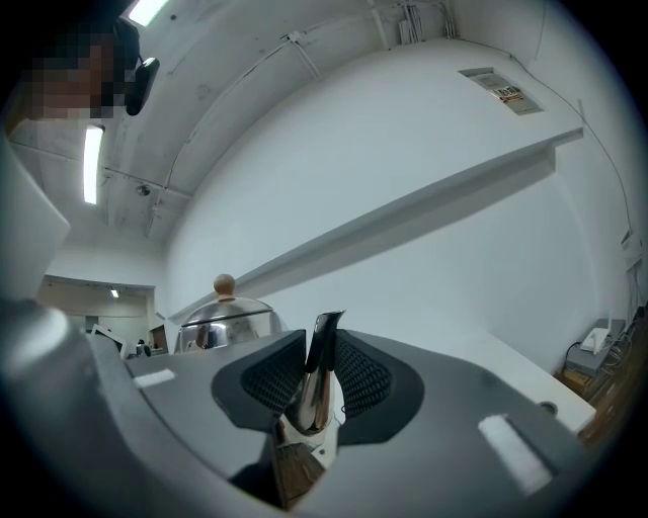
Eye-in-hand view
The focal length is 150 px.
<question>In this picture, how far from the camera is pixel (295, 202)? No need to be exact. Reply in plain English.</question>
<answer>It's 77 centimetres away.</answer>
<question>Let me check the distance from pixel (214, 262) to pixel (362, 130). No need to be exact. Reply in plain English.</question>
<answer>Just about 142 centimetres.</answer>
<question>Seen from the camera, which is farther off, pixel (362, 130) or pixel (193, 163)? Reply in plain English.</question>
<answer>I think pixel (193, 163).</answer>
